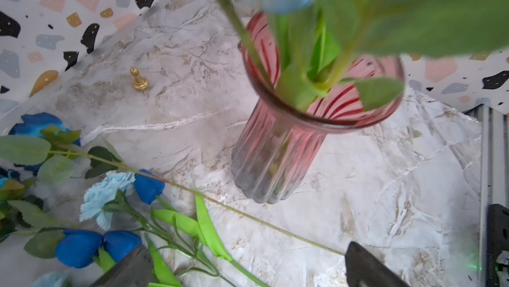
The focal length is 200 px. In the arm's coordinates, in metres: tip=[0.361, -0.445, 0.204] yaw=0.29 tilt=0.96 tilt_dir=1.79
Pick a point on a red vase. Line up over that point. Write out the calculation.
Red vase: pixel (282, 137)
Going straight down, the gripper lands at: (233, 252)
Offset right in the picture ≈ 0.031 m
Offset up in the picture ≈ 0.076 m
Picture right, in the arm's axes = (cos(yaw), sin(yaw)) = (cos(0.29), sin(0.29)) = (0.958, 0.286)
Picture up, in the arm's axes = (-sin(yaw), cos(yaw)) = (-0.286, 0.958)
Move = offset right · picture right + offset up · picture up = 0.031 · (0.958, 0.286) + 0.076 · (-0.286, 0.958) = (0.008, 0.082) m
Target = tip + move = (0.361, -0.445) + (0.008, 0.082) = (0.369, -0.363) m
Length of the move = √(0.008² + 0.082²) = 0.082 m
Lined up before moving (within 0.02 m)? 0.082 ≥ 0.02, so no
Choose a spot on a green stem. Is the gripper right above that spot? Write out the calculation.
Green stem: pixel (239, 268)
Going straight down, the gripper lands at: (233, 252)
Offset right in the picture ≈ 0.008 m
Offset up in the picture ≈ -0.017 m
Picture right, in the arm's axes = (cos(yaw), sin(yaw)) = (cos(0.29), sin(0.29)) = (0.958, 0.286)
Picture up, in the arm's axes = (-sin(yaw), cos(yaw)) = (-0.286, 0.958)
Move = offset right · picture right + offset up · picture up = 0.008 · (0.958, 0.286) + (-0.017) · (-0.286, 0.958) = (0.013, -0.014) m
Target = tip + move = (0.361, -0.445) + (0.013, -0.014) = (0.374, -0.459) m
Length of the move = √(0.013² + (-0.014)²) = 0.019 m
Lined up (within 0.02 m)? 0.019 < 0.02, so yes
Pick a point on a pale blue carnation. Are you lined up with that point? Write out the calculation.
Pale blue carnation: pixel (100, 194)
Going straight down, the gripper lands at: (233, 252)
Offset right in the picture ≈ -0.156 m
Offset up in the picture ≈ 0.055 m
Picture right, in the arm's axes = (cos(yaw), sin(yaw)) = (cos(0.29), sin(0.29)) = (0.958, 0.286)
Picture up, in the arm's axes = (-sin(yaw), cos(yaw)) = (-0.286, 0.958)
Move = offset right · picture right + offset up · picture up = -0.156 · (0.958, 0.286) + 0.055 · (-0.286, 0.958) = (-0.165, 0.008) m
Target = tip + move = (0.361, -0.445) + (-0.165, 0.008) = (0.196, -0.437) m
Length of the move = √((-0.165)² + 0.008²) = 0.165 m
Lined up (within 0.02 m)? 0.165 ≥ 0.02, so no
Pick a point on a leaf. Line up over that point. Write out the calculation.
Leaf: pixel (56, 171)
Going straight down, the gripper lands at: (233, 252)
Offset right in the picture ≈ -0.224 m
Offset up in the picture ≈ 0.084 m
Picture right, in the arm's axes = (cos(yaw), sin(yaw)) = (cos(0.29), sin(0.29)) = (0.958, 0.286)
Picture up, in the arm's axes = (-sin(yaw), cos(yaw)) = (-0.286, 0.958)
Move = offset right · picture right + offset up · picture up = -0.224 · (0.958, 0.286) + 0.084 · (-0.286, 0.958) = (-0.239, 0.016) m
Target = tip + move = (0.361, -0.445) + (-0.239, 0.016) = (0.122, -0.429) m
Length of the move = √((-0.239)² + 0.016²) = 0.240 m
Lined up before moving (within 0.02 m)? 0.240 ≥ 0.02, so no
